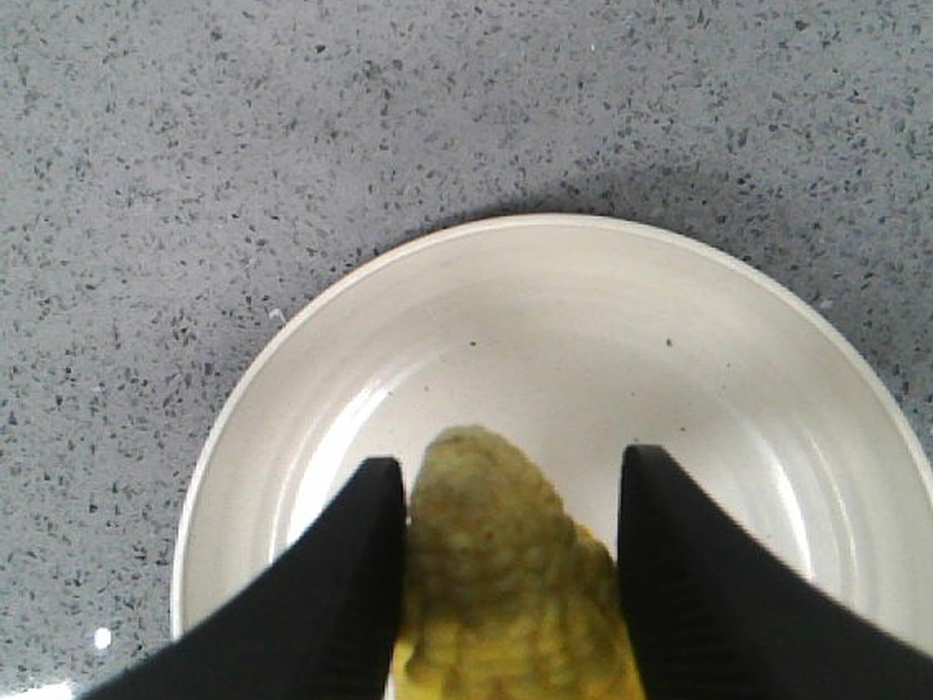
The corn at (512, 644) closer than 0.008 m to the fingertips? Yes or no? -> No.
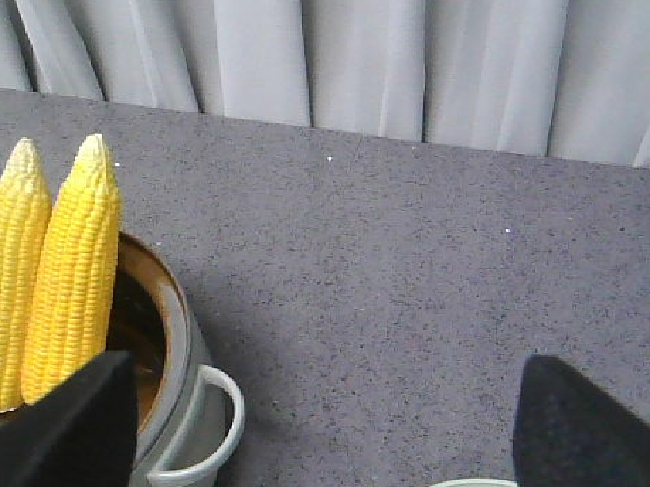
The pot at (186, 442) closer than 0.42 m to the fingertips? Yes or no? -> Yes.
